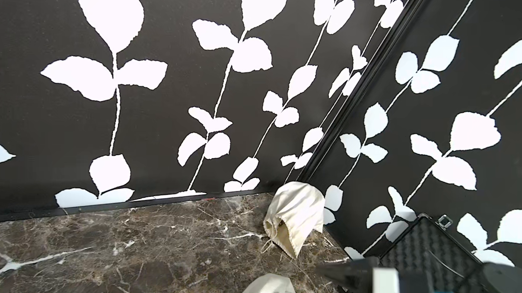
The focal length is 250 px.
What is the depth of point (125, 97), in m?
0.446
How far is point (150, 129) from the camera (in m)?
0.512
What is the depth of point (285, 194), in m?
0.777
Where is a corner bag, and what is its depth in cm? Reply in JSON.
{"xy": [294, 215], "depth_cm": 69.6}
